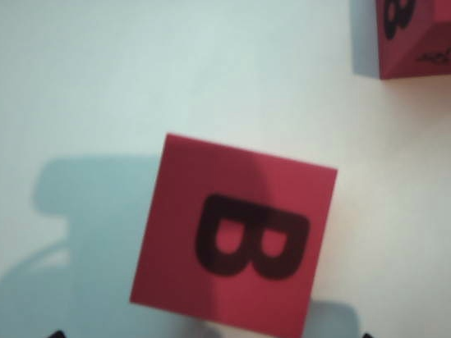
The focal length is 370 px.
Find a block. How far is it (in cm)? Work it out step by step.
Location: (236, 225)
Edge pixels: (149, 218), (318, 255)
Size in the image = sqrt((318 - 149)^2 + (255 - 218)^2) = 173 px
Physical size: about 5.1 cm
Depth = focal length * physical size / size in the image = 370 * 5.1 / 173 = 10.9 cm
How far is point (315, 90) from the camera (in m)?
0.156
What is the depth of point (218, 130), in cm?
15.9
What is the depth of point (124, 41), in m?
0.162
